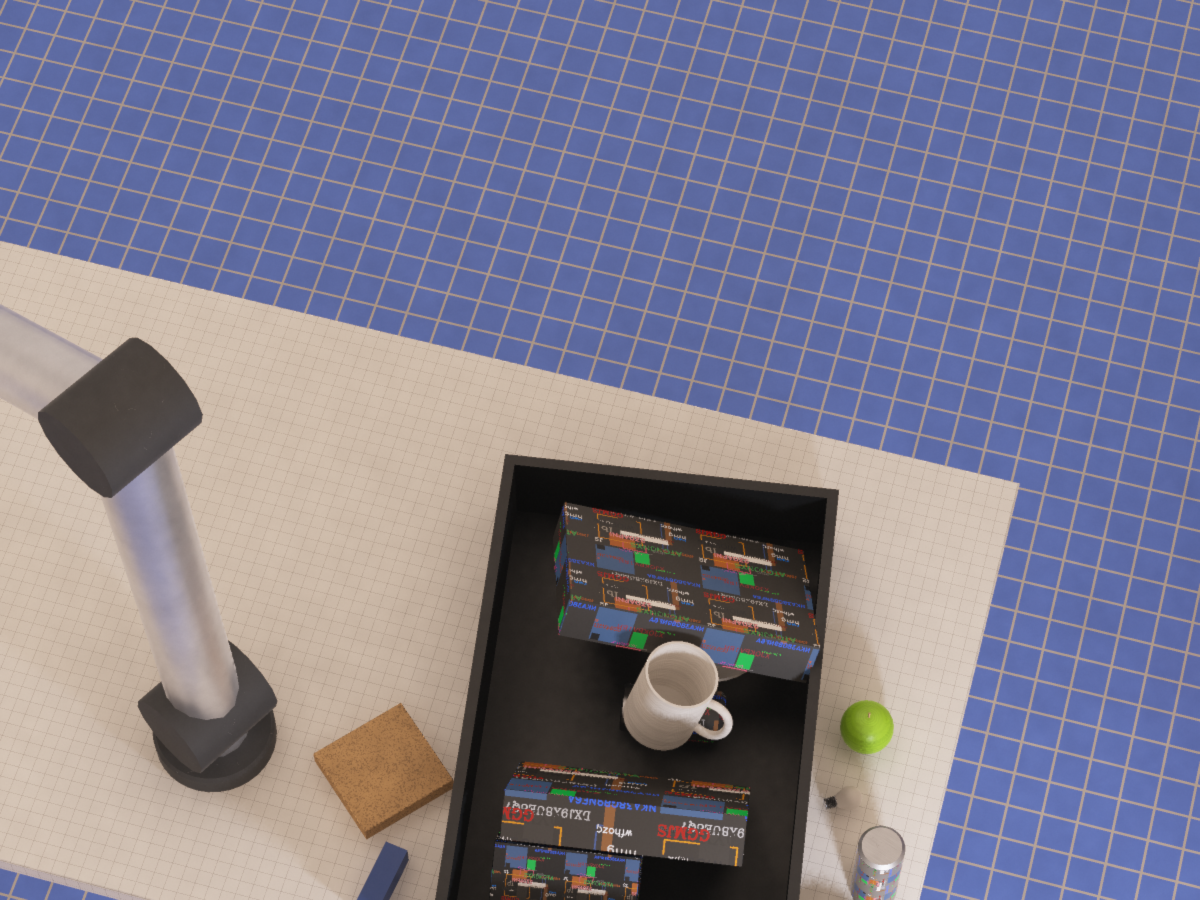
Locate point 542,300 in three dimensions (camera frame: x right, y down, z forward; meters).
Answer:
(-0.086, -0.224, 4.761)

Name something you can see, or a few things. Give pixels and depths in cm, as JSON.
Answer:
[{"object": "bulb", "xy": [844, 799], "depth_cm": 367.7}, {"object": "box", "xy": [626, 813], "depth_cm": 349.5}]

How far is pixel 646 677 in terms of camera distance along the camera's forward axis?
357.2 centimetres

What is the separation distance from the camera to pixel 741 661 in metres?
3.645

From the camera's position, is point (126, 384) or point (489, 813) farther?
point (489, 813)

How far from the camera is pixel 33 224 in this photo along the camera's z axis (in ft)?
15.841

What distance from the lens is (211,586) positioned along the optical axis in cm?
342.7

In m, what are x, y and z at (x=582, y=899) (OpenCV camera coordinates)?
(-0.020, 0.504, 3.561)

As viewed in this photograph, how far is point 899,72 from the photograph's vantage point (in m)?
4.965

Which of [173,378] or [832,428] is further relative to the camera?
[832,428]

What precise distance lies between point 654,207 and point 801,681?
4.417ft

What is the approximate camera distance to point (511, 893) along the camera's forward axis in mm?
3566

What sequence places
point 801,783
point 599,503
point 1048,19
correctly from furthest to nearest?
point 1048,19, point 599,503, point 801,783

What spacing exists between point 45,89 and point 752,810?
1.905 meters

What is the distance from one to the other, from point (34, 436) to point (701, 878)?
1.006 m

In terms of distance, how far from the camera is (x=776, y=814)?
3691mm

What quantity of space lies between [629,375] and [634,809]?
1305 mm

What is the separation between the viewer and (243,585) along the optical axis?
151.19 inches
